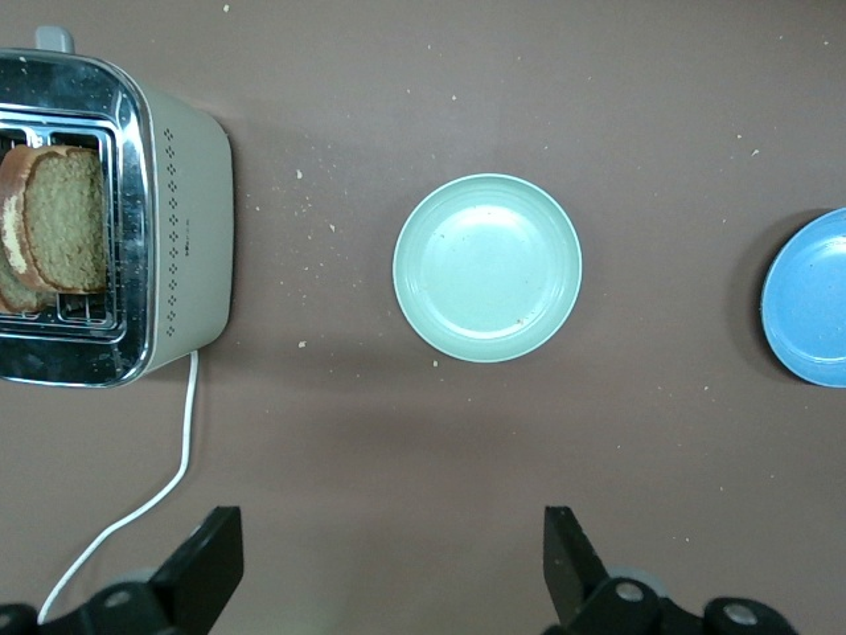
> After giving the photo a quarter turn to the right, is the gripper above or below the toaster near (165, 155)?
Below
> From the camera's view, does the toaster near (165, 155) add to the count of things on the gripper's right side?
No
